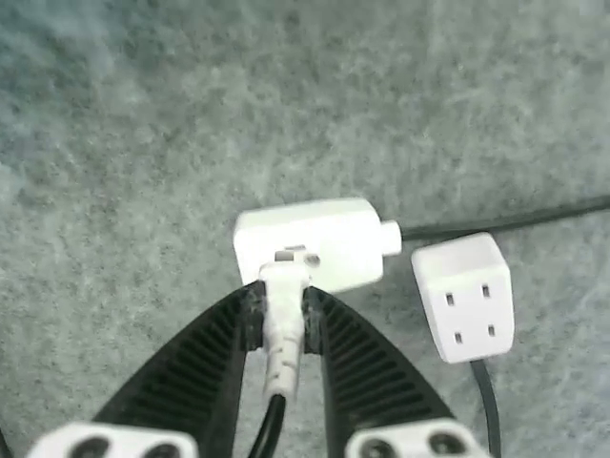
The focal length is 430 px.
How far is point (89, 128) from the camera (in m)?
0.143
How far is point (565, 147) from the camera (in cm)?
14.9
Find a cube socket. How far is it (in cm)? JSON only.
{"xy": [464, 297], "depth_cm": 14.8}
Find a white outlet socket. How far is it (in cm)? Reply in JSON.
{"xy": [311, 239], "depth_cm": 14.4}
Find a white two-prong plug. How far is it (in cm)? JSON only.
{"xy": [283, 340], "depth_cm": 11.6}
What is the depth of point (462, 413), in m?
0.204
